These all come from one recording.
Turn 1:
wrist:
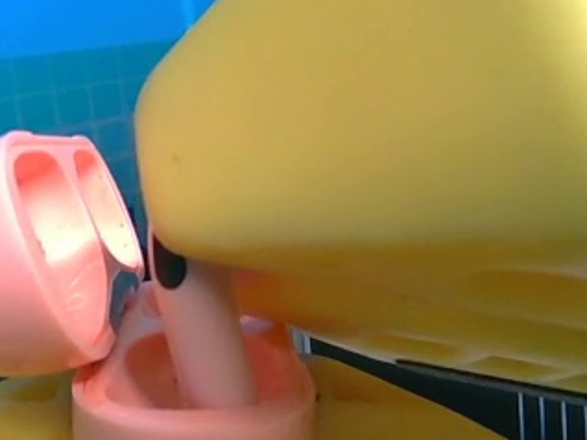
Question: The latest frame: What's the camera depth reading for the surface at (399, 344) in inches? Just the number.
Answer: 3.2

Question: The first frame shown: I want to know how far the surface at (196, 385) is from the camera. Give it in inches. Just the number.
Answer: 2.5

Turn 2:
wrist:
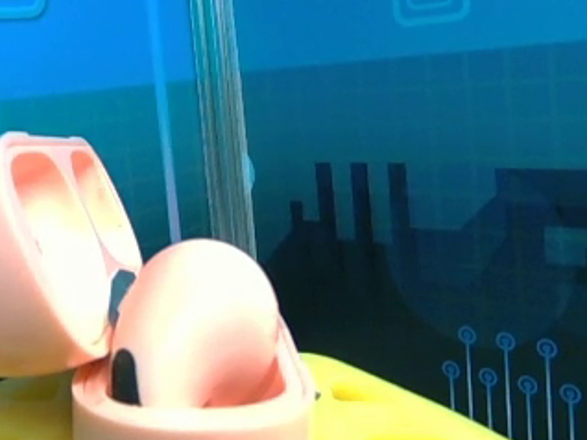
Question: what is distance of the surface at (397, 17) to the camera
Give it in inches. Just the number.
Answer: 28.1

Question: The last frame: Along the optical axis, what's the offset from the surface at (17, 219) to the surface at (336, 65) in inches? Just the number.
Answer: 27.4

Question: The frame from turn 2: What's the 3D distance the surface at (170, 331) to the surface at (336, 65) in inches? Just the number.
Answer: 28.4

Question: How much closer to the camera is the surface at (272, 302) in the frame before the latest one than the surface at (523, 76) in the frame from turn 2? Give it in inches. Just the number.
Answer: 23.3

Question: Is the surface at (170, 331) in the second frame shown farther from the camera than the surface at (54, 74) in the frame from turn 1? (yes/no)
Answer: no

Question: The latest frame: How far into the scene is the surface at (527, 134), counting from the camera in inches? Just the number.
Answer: 26.6

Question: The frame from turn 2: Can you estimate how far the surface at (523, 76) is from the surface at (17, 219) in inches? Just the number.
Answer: 25.7

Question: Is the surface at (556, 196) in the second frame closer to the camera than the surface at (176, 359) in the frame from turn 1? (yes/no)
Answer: no

